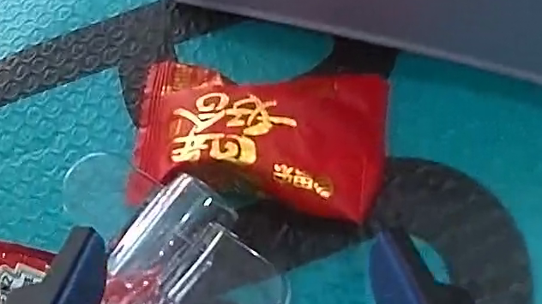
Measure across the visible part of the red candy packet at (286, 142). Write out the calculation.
Physical size ≈ 8.0 cm
Edge pixels: (138, 130), (386, 150)
Size in pixels = √((386 − 138)² + (150 − 130)²) = 249 px
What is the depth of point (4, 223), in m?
0.173
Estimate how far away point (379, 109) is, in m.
0.162
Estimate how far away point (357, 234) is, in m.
0.145
